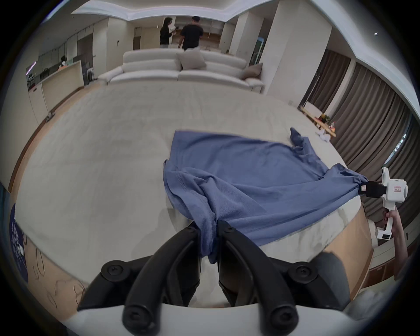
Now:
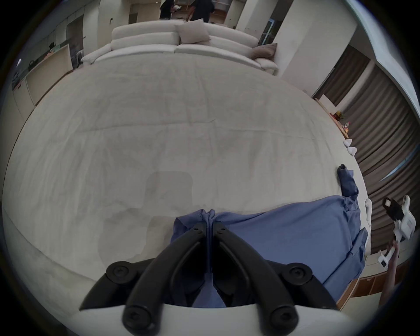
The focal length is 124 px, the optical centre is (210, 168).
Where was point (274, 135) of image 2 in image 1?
[237, 118]
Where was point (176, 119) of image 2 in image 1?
[189, 112]
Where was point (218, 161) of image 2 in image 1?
[207, 124]
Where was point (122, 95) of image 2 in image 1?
[160, 101]
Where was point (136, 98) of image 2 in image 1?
[169, 103]
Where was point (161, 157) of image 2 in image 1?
[185, 121]
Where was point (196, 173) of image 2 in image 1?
[198, 126]
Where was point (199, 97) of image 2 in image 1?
[199, 104]
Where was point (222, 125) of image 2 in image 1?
[209, 114]
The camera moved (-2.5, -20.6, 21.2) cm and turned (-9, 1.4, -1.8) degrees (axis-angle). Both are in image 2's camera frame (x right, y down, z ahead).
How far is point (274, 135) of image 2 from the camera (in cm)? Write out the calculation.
Match in image 1: (237, 118)
Lens distortion: too large to triangulate
Depth ≈ 23.2 cm
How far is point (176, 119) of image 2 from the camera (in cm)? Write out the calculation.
Match in image 1: (189, 112)
Lens distortion: too large to triangulate
Depth ≈ 18.5 cm
